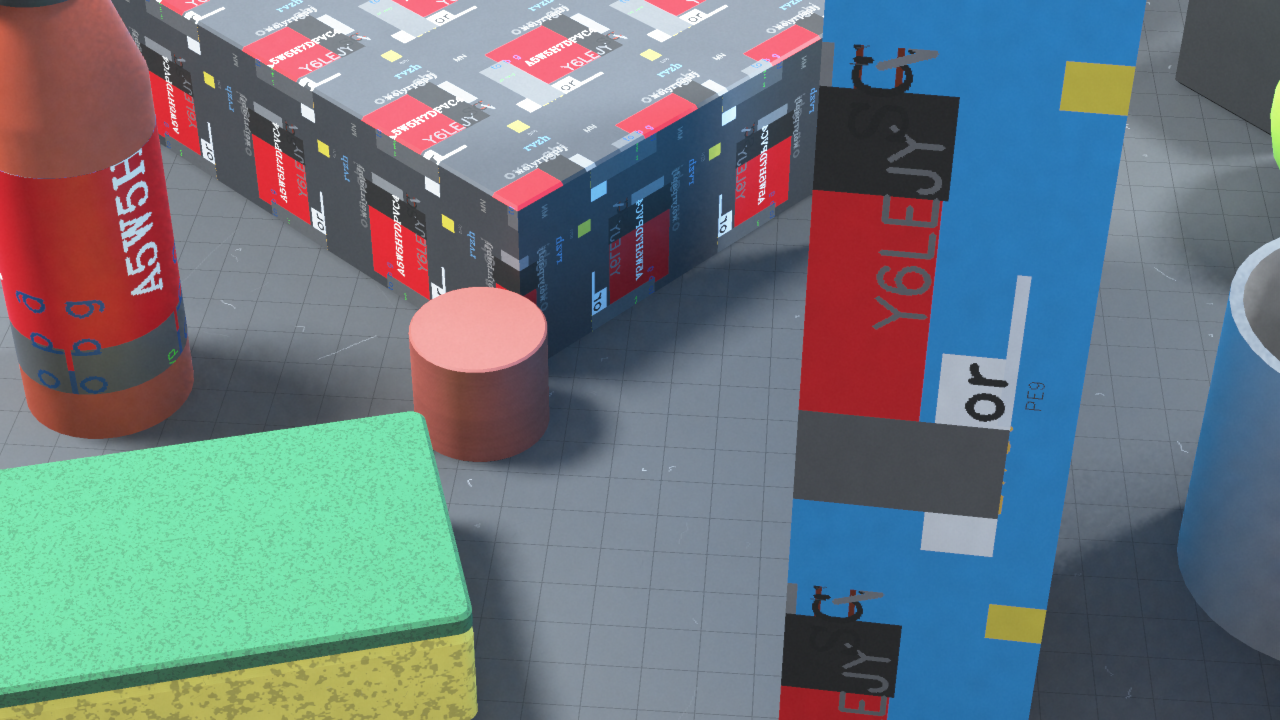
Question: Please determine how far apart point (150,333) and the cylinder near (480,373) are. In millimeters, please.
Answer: Estimated: 86 mm.

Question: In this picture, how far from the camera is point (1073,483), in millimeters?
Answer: 585 mm, roughly.

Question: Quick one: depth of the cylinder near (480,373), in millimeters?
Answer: It's roughly 571 mm from the lens.

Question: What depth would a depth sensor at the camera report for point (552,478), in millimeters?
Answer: Roughly 586 mm from the viewpoint.

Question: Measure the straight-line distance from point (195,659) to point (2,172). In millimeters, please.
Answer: ~136 mm

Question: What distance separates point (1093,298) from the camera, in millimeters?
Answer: It's roughly 430 mm from the lens.

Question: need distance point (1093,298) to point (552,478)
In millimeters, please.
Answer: That's roughly 193 mm.

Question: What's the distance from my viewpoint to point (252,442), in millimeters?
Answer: Looks like 543 mm.

